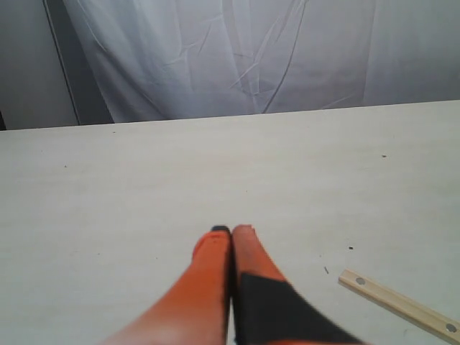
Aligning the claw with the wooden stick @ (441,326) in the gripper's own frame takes 17 centimetres to the right and 16 centimetres down.
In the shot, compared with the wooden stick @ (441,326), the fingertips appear higher.
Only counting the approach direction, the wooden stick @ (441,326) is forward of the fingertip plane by 13 centimetres.
